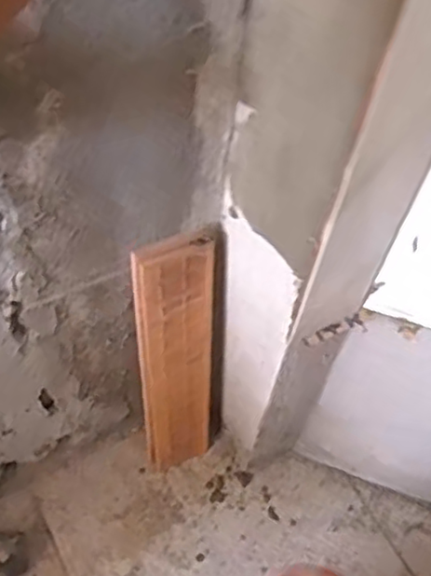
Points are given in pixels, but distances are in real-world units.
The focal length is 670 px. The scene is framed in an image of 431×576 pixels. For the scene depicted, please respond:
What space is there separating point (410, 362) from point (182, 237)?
278 millimetres

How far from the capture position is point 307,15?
44.5cm

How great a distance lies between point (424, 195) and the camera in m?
0.516

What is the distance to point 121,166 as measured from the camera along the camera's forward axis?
53.6 centimetres

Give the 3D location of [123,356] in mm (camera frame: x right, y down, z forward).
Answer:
(-108, 80, 767)

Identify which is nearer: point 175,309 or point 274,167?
point 274,167

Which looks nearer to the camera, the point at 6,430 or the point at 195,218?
the point at 195,218

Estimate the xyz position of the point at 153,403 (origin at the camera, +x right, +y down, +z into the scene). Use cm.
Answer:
(-7.5, 13.9, 79.0)

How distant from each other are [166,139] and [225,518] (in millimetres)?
549

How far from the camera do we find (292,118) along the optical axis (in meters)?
0.499

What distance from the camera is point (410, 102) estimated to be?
0.419m

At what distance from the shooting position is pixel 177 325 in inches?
28.05

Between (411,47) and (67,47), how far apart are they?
209 mm

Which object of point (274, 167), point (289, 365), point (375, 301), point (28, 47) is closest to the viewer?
point (28, 47)

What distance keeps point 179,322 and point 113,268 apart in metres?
0.115

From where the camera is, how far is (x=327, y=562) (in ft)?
2.821

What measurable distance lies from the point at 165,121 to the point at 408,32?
212 mm

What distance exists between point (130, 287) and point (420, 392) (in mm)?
349

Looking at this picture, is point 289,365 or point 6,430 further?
point 6,430

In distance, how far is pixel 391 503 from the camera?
3.025 ft

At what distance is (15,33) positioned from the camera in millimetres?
402

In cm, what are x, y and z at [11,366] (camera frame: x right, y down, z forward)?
(-20.9, 8.1, 66.8)

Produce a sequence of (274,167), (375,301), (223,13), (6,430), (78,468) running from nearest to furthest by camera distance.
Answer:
1. (223,13)
2. (274,167)
3. (375,301)
4. (6,430)
5. (78,468)
